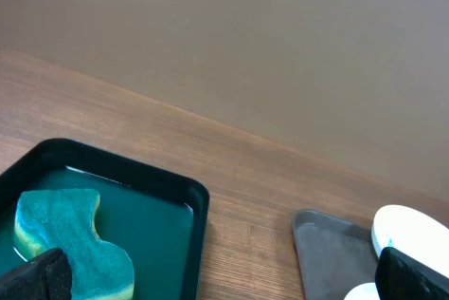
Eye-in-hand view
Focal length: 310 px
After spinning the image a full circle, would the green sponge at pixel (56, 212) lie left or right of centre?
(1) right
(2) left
2
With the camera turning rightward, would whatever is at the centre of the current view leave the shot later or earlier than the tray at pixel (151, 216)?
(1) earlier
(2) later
2
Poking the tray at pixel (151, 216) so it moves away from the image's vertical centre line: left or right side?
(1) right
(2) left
1
